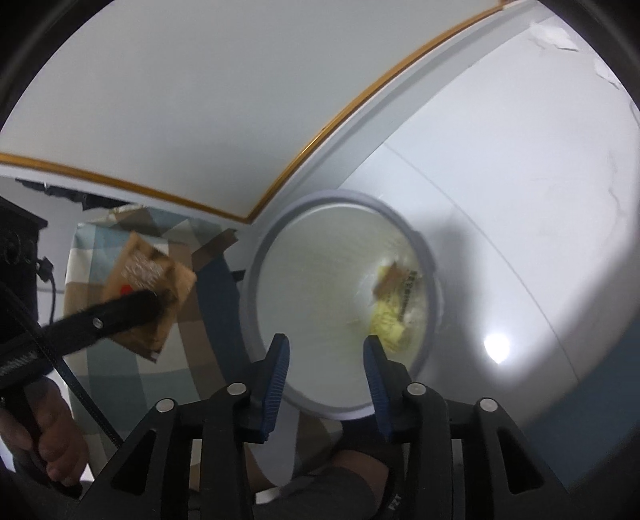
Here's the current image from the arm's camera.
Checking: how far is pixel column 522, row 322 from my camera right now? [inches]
10.7 inches
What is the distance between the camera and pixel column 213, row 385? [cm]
23.6 centimetres
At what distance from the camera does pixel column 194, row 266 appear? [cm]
37.2 centimetres
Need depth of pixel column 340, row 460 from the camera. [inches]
10.8 inches
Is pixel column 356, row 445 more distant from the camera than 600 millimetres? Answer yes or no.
no
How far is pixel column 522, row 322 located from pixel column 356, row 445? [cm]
30.7 centimetres
